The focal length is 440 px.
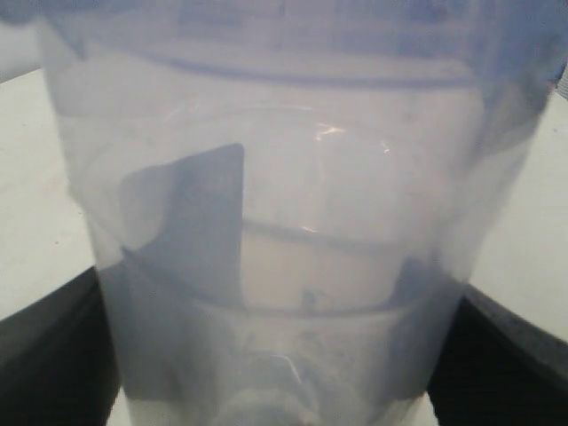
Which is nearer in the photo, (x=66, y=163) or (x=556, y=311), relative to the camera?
(x=556, y=311)

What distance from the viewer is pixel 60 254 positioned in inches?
9.56

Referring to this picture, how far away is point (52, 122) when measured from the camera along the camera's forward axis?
0.39 metres

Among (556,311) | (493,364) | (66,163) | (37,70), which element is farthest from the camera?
(37,70)

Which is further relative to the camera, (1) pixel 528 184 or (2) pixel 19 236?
(1) pixel 528 184

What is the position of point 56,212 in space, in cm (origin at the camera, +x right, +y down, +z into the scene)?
(-14.2, 1.2, 27.6)

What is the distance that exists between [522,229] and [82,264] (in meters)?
0.27

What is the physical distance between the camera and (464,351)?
9.2 cm

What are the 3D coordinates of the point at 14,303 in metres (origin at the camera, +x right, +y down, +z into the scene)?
(-0.128, 0.053, 0.211)

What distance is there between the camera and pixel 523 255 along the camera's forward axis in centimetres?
26.8

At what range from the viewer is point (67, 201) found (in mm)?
288

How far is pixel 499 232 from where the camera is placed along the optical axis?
0.942ft

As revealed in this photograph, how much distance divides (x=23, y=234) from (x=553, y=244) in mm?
322

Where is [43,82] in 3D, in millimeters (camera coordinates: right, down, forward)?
(-259, -120, 479)

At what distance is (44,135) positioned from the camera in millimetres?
369

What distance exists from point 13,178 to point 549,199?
0.39m

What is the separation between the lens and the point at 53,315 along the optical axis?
0.08 meters

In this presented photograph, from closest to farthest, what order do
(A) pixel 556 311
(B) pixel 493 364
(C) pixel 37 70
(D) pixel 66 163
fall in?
(B) pixel 493 364
(A) pixel 556 311
(D) pixel 66 163
(C) pixel 37 70

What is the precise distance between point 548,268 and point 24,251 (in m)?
0.30

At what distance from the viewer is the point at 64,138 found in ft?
1.15

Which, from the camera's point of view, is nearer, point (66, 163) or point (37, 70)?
point (66, 163)

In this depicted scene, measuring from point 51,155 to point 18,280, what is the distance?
0.470 feet

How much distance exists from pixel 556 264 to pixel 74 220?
291mm
